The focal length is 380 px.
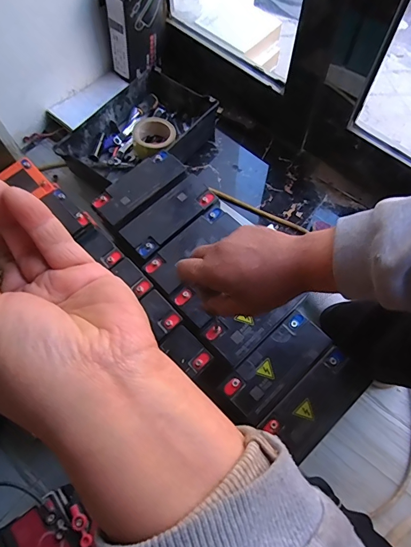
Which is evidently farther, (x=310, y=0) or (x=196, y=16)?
(x=310, y=0)

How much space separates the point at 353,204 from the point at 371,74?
265mm

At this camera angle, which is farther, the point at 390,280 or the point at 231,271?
the point at 231,271

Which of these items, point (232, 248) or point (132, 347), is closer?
point (132, 347)

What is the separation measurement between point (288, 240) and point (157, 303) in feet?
1.010

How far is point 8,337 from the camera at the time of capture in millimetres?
142

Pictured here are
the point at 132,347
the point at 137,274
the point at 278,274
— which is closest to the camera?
the point at 132,347

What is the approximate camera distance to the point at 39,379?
0.139m

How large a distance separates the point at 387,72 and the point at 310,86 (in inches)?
14.60

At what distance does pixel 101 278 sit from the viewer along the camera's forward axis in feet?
0.642

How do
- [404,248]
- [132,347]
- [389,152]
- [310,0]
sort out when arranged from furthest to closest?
[310,0], [389,152], [404,248], [132,347]

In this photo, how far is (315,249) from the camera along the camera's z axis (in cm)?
31.7

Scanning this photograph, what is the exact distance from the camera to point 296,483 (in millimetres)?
163

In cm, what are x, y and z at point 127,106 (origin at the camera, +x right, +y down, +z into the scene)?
(-18.9, -40.3, 91.5)

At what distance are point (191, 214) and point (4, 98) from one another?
1.772 feet

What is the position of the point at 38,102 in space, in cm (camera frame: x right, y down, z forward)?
(-39.3, -40.3, 89.1)

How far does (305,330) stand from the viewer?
0.575 m

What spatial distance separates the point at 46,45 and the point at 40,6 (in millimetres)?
72

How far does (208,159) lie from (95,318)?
801 mm

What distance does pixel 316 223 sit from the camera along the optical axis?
802mm

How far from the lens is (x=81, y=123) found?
2.854 ft

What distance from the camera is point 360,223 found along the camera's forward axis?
1.001ft

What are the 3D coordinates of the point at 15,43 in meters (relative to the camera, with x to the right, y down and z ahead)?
(-0.403, -0.489, 0.804)
